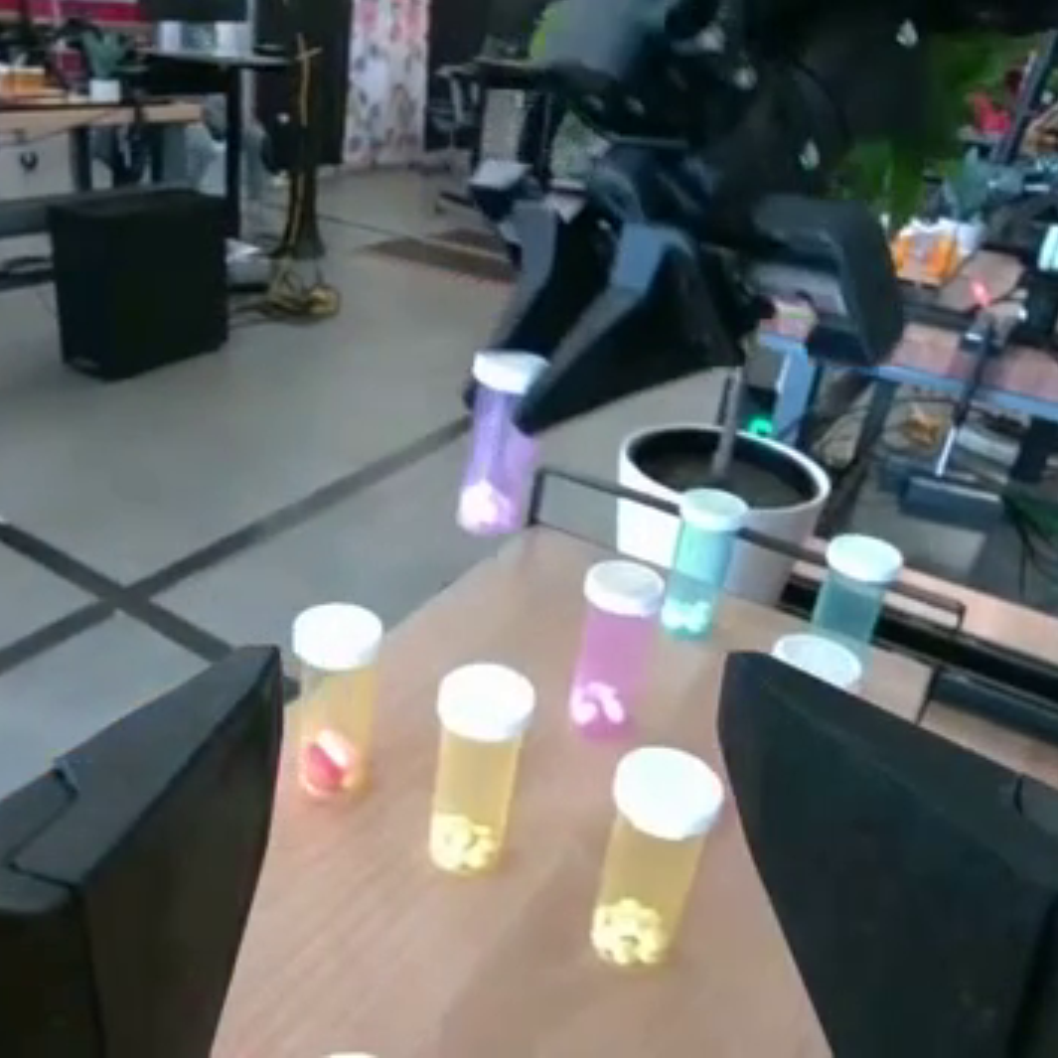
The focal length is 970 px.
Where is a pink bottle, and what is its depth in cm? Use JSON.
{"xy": [490, 472], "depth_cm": 34.2}
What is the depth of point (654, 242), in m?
0.331
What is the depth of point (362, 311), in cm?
422.8
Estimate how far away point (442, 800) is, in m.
0.294
